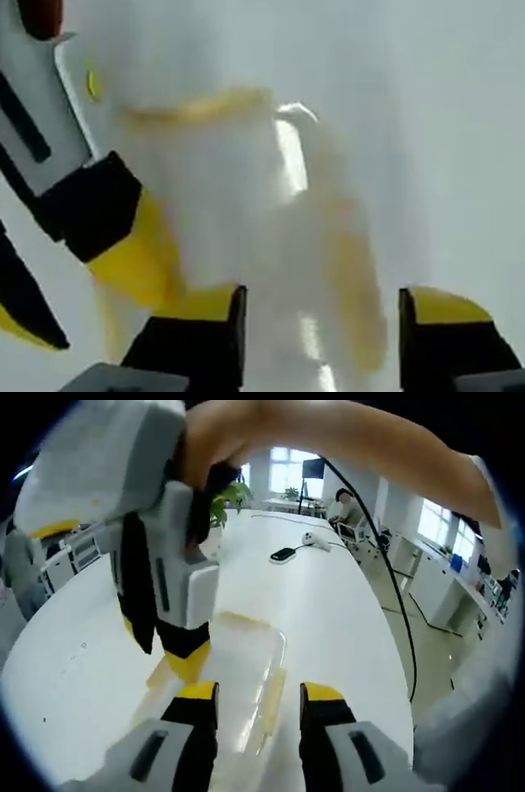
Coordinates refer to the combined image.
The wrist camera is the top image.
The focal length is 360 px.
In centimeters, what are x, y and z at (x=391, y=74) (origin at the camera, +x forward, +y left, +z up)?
(20.4, -7.9, 7.4)

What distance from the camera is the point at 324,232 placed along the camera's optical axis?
0.678 feet

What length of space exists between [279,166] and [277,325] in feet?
0.315

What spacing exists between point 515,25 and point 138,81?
272 millimetres

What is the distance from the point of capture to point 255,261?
0.213 meters

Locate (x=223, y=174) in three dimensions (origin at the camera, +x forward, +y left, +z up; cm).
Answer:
(21.8, 2.4, 1.3)

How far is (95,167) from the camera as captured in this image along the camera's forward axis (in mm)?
84

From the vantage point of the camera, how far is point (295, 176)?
211 mm

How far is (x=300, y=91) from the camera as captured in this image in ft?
0.699

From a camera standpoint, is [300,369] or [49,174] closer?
[49,174]

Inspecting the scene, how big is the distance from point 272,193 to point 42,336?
147mm

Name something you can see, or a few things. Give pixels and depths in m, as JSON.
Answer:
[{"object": "container", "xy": [250, 210], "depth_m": 0.215}]

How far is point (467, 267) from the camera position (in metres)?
0.191

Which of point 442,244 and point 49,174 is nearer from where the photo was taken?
point 49,174

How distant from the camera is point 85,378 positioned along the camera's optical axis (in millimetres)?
61

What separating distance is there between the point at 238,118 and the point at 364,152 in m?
0.079

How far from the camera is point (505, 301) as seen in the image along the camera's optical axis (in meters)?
0.185

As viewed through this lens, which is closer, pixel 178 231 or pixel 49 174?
pixel 49 174
